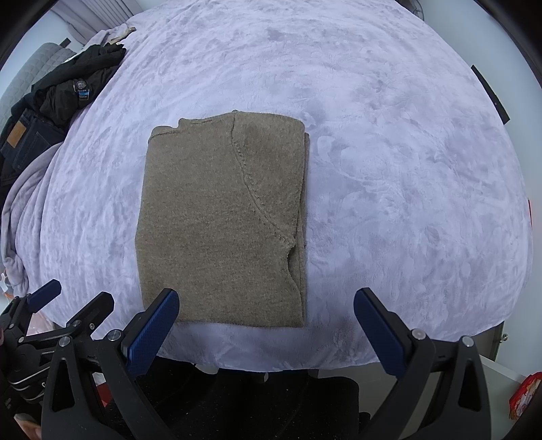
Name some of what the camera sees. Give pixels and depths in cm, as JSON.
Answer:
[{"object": "lilac plush blanket", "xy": [390, 169], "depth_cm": 23.0}]

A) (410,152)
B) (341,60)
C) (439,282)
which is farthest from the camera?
(341,60)

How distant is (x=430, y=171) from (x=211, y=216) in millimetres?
310

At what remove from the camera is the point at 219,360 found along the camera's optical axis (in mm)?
264

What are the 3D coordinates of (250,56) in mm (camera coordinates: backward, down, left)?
(-315, -359, 32)

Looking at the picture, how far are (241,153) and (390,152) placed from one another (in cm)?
20.6

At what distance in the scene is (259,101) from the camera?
0.30m

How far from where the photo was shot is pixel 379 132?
246mm

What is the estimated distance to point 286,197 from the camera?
0.24 m

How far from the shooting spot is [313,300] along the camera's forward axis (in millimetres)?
226

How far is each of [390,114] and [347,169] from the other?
14.7 cm

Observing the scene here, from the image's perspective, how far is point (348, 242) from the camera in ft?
0.73

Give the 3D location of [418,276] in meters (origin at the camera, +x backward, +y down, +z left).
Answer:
(-0.203, 0.057, -0.190)

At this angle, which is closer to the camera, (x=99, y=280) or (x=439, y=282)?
(x=439, y=282)

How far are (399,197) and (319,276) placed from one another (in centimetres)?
14.0

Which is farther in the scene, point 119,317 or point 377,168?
point 119,317

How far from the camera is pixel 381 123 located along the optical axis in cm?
24.9

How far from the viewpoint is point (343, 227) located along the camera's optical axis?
0.23 meters
